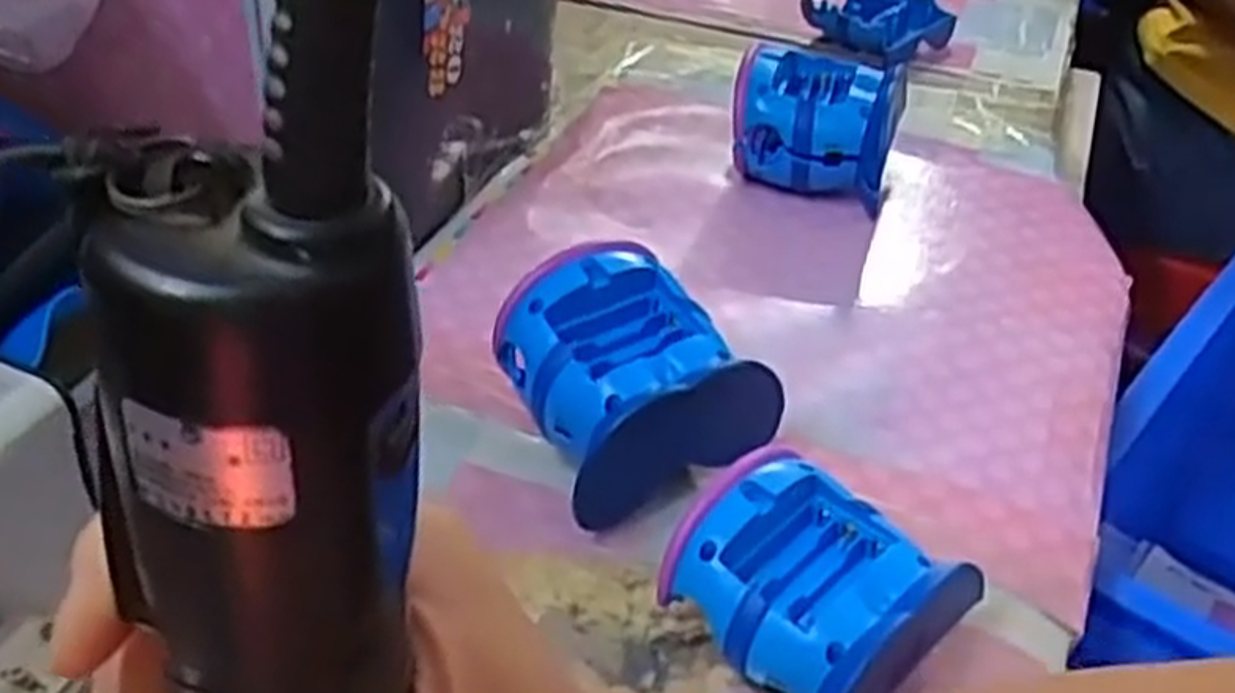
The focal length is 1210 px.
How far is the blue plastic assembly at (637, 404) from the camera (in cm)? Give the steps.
Edge pixels: (563, 250), (683, 474)
True size ≈ 10.2 cm
Size in pixels = √((683 - 563)² + (474 - 250)²) = 254 px
Depth = focal length · true size / size in pixels = 1210 · 10.2 / 254 = 48.6 cm
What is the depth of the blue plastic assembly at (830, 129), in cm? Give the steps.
Edge pixels: (732, 100), (893, 141)
True size ≈ 9.0 cm
Size in pixels = √((893 - 732)² + (141 - 100)²) = 166 px
Depth = focal length · true size / size in pixels = 1210 · 9.0 / 166 = 65.6 cm
